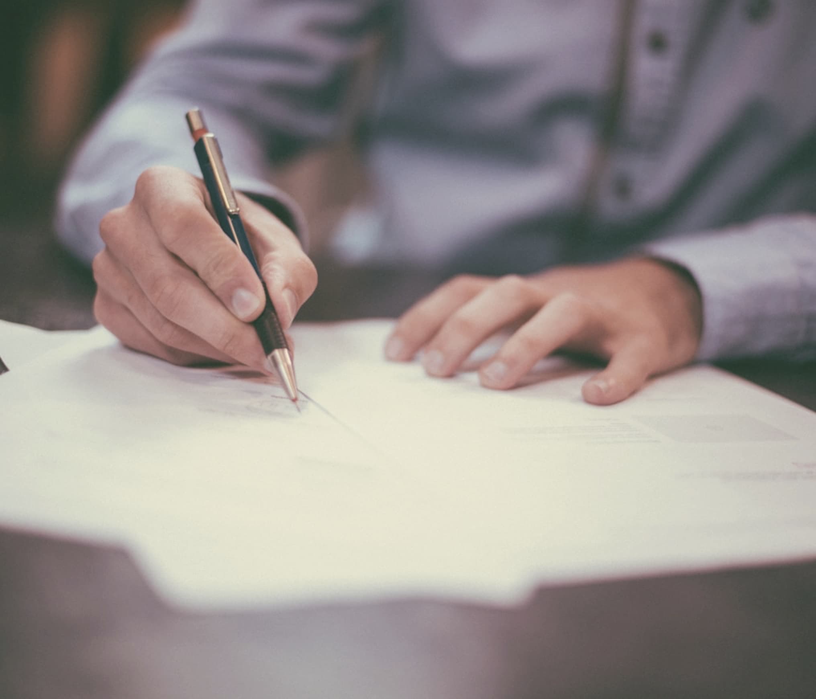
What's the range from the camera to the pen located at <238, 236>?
Approximately 410 mm.
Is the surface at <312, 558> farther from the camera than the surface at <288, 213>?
Nope.
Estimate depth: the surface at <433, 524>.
Approximately 310 mm.
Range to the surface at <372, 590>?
Approximately 283 mm.
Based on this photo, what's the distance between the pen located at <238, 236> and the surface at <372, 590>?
Approximately 182 mm.
